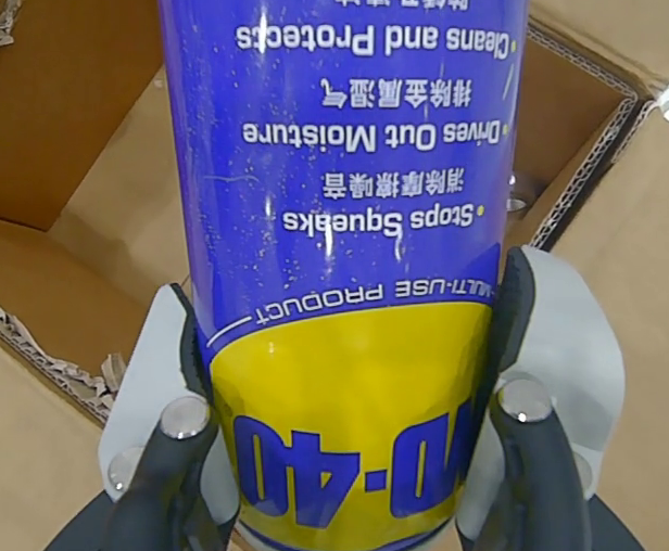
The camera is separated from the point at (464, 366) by 3.8 in.
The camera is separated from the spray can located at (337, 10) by 2.7 in.
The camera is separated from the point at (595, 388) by 3.3 in.
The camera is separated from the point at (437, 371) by 3.6 in.
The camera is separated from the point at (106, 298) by 14.2 in.
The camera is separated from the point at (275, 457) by 3.8 in.
